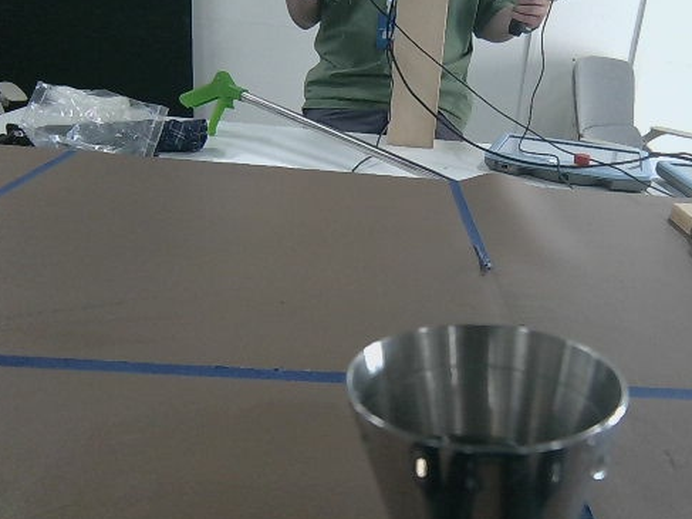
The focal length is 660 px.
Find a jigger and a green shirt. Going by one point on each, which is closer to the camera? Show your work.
Jigger: pixel (486, 421), depth ~ 21.2 cm
Green shirt: pixel (351, 76), depth ~ 157.1 cm
Compare the depths: 21.2 < 157.1
Closer: jigger
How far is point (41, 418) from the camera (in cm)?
29.2
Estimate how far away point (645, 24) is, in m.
2.55
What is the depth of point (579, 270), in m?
0.52
